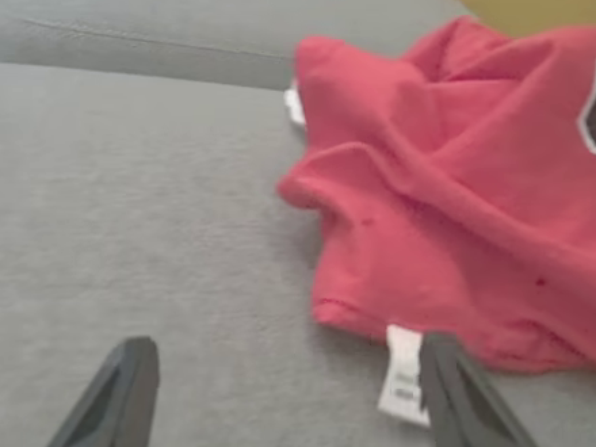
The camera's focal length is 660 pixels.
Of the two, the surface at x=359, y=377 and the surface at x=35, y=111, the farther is the surface at x=35, y=111.
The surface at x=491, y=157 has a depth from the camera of 23.4 cm.
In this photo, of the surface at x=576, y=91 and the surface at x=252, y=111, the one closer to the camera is the surface at x=576, y=91.
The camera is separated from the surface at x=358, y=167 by 23.2 cm.
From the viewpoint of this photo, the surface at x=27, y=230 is 23.0 cm away.
